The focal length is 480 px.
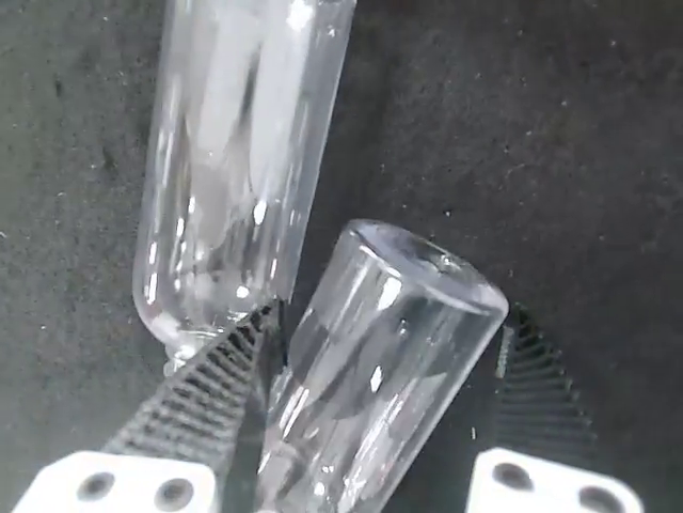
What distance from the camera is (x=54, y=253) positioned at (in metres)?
0.175

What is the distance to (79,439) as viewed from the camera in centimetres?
18.9

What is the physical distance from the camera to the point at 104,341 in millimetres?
177

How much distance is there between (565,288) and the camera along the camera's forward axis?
0.416 ft

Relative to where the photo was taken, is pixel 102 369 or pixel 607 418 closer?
pixel 607 418

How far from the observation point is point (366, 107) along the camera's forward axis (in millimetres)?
133

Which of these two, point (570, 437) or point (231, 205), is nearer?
point (570, 437)

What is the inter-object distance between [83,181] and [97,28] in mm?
49

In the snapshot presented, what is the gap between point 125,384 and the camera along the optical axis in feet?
0.582

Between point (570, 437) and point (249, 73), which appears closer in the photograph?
point (570, 437)

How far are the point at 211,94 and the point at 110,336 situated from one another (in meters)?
0.096

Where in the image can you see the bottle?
(374, 354)

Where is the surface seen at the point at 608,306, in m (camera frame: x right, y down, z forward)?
(0.070, 0.014, 0.125)

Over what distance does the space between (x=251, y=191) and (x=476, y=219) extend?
64 mm

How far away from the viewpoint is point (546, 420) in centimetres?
9.2

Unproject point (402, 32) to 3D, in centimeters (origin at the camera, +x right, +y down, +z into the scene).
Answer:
(1.7, -5.7, 12.7)

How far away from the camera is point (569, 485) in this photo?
74mm
